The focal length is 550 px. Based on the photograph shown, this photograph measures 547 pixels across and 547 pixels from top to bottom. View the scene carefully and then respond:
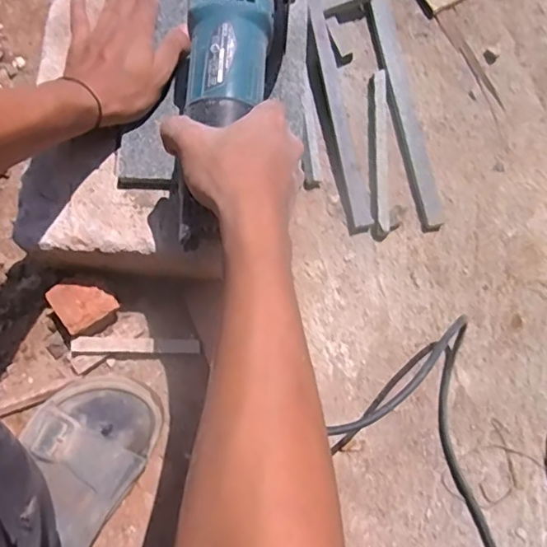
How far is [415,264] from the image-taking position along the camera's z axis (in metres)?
0.552

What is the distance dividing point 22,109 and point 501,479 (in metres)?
0.496

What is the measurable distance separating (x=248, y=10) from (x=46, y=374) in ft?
1.250

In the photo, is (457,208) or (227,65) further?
(457,208)

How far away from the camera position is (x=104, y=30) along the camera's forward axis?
1.543 feet

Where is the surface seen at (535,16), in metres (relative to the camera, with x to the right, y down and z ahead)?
(0.299, -0.293, 0.623)

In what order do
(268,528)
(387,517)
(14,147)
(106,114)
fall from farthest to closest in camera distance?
(387,517) → (106,114) → (14,147) → (268,528)

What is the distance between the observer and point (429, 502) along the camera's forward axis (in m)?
0.497

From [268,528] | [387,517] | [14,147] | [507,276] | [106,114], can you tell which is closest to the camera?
[268,528]

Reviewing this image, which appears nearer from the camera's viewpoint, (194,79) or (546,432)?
(194,79)

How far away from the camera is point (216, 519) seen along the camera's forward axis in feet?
0.773

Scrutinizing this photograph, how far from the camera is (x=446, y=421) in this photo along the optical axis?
0.511m

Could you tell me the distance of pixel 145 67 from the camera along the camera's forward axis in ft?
1.470

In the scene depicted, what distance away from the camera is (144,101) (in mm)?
454

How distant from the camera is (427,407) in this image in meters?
0.518

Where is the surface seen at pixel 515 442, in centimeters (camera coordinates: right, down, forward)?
(22.5, 15.7, 50.8)

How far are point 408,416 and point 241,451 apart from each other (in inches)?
12.35

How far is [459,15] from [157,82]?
1.222 feet

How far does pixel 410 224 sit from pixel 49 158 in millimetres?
349

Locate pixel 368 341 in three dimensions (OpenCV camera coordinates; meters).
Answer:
(0.093, 0.067, 0.537)

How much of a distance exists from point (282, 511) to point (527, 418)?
0.374 meters

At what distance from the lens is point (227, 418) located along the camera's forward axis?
0.839 feet

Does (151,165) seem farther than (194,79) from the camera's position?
Yes
